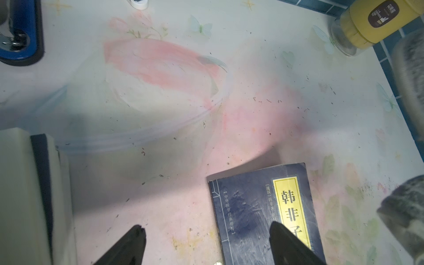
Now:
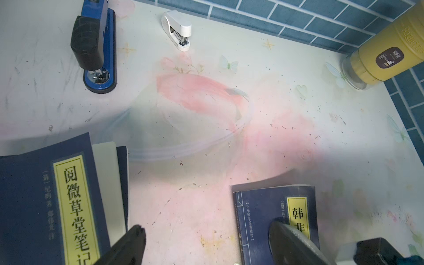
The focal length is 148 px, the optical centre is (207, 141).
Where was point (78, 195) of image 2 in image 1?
out of view
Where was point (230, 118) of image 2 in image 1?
[205, 93]
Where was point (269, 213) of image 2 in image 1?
[254, 200]
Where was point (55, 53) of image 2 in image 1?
out of view
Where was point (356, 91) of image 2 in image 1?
[346, 58]
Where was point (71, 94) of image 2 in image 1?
out of view
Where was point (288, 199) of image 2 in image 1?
[274, 181]
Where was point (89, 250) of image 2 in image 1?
out of view
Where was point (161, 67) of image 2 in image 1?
[109, 30]
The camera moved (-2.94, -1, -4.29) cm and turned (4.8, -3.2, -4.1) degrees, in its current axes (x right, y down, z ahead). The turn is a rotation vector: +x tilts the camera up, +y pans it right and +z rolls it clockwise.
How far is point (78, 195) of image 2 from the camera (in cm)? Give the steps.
In image 1: out of view, so can't triangulate
Estimated depth: about 12.4 cm
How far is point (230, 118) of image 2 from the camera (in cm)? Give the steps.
In image 1: (205, 93)
Lens distortion: small
Without the rotation = (205, 93) rotated by (-4.8, 3.2, 4.1) degrees = (216, 107)
Disparity in x = 216 - 230 = -14 px
Pixels from centre = 216 - 207 = 9 px
Depth = (focal length * move right - pixels from centre * move ahead) / disparity = (148 * (-2.94) - 9 * (-4.29)) / (-14) = (-435.12 - (-38.61)) / (-14) = -396.51 / (-14) = 28.3 cm
